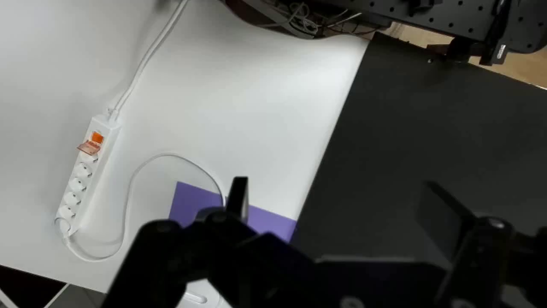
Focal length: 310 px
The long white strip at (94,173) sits 69.7 cm from the camera.
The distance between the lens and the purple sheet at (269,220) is 73.5 cm.
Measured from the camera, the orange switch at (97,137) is 65.7 cm away.
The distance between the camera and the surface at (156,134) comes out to 68.0 cm.
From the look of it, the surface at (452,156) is 64.2 cm from the camera.
